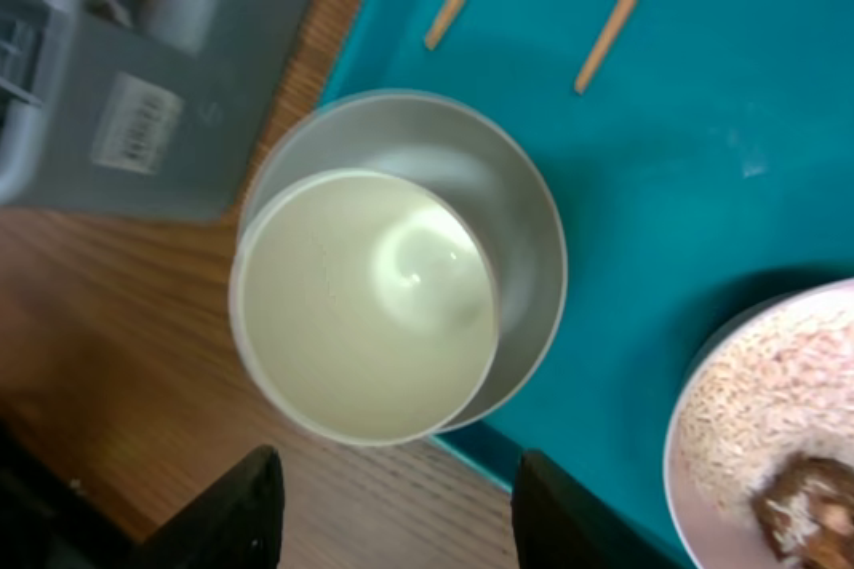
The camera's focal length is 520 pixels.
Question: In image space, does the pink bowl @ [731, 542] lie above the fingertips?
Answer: no

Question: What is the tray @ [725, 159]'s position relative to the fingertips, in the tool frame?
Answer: 0.118 meters right; 0.036 meters up; 0.116 meters forward

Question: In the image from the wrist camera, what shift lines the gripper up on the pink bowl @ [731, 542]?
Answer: 0.118 meters right; 0.086 meters down

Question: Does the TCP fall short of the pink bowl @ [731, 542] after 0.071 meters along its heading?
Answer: no

